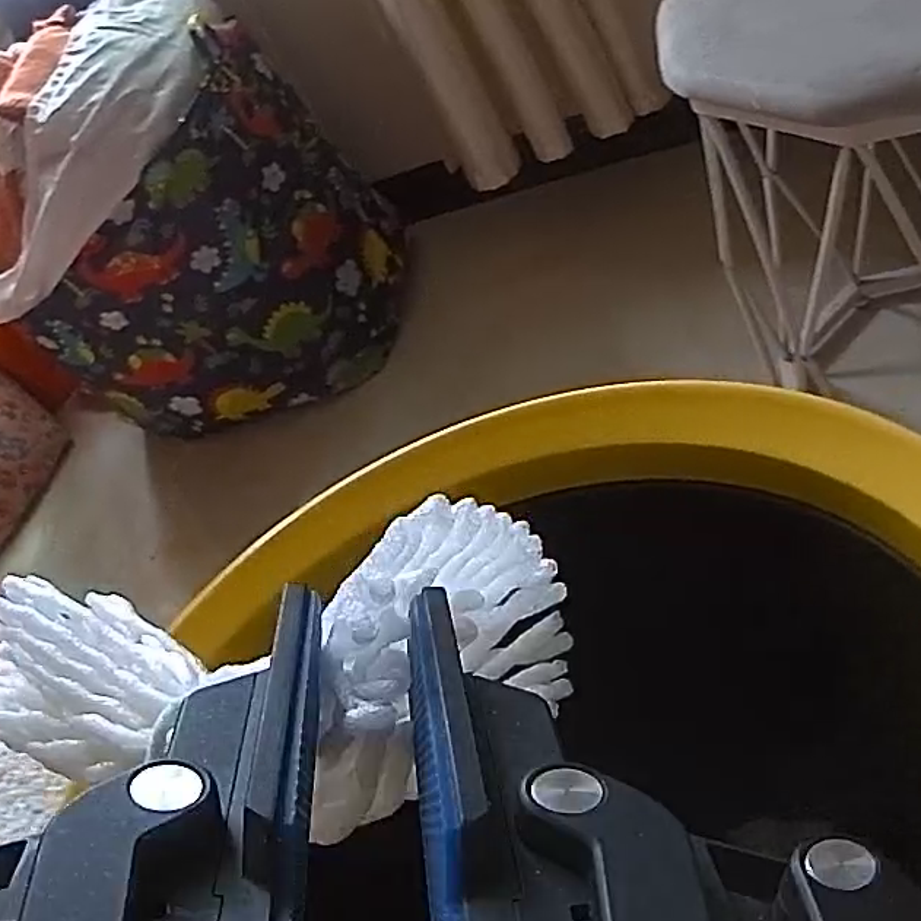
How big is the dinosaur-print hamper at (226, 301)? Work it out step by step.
True size: about 48.8 cm
Endpoints: (153, 429), (322, 134)
Size in pixels = sqrt((322 - 153)^2 + (429 - 134)^2) = 340 px
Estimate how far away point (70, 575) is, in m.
1.284
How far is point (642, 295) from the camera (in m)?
1.082
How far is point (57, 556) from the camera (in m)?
1.338
